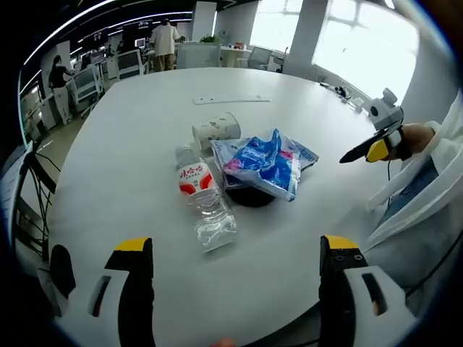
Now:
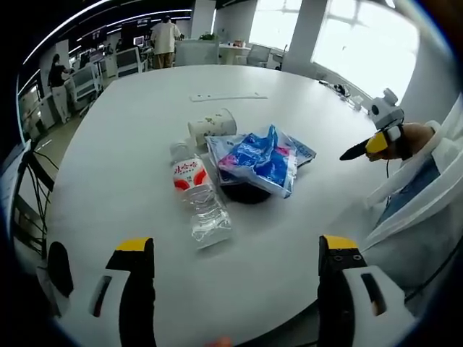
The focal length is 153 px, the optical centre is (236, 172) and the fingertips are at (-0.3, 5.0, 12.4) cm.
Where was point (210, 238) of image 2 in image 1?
[216, 241]
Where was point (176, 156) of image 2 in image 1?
[181, 160]
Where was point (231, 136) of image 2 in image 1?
[235, 140]
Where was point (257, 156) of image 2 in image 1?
[262, 160]
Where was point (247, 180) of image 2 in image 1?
[252, 184]
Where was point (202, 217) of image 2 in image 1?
[208, 221]
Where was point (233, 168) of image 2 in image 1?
[238, 172]
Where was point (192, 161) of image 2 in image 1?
[197, 165]
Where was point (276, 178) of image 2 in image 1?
[281, 182]
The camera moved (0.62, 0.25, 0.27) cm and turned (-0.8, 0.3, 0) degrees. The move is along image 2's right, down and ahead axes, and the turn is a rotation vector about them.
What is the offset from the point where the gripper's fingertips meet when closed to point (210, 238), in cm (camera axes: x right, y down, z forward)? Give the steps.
Match in image 1: (216, 241)
Lens distortion: small
With the camera's turn undone = (216, 241) rotated by (0.8, -0.3, 0) degrees = (215, 238)
Disparity in x = 215 - 210 = 5 px, too small to triangulate
Estimated depth ≈ 17.9 cm
Right of the camera ≈ -3.2 cm
Down from the camera ≈ 8.4 cm
From the fingertips = (right, down, depth) - fingertips = (-3.2, 8.4, 17.9) - (-0.3, 5.0, 12.4) = (-2.9, 3.4, 5.5) cm
Would closing now pinch that exact spot? no
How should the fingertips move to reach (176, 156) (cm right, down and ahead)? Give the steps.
Match in image 1: (181, 160)
Lens distortion: small
With the camera's turn undone = (181, 160) rotated by (0.8, -0.3, 0) degrees = (180, 158)
Disparity in x = 180 - 176 = 4 px, too small to triangulate
Estimated depth ≈ 23.2 cm
Right of the camera ≈ -9.7 cm
Down from the camera ≈ -2.4 cm
From the fingertips = (right, down, depth) - fingertips = (-9.7, -2.4, 23.2) - (-0.3, 5.0, 12.4) = (-9.4, -7.4, 10.8) cm
Would closing now pinch that exact spot? no
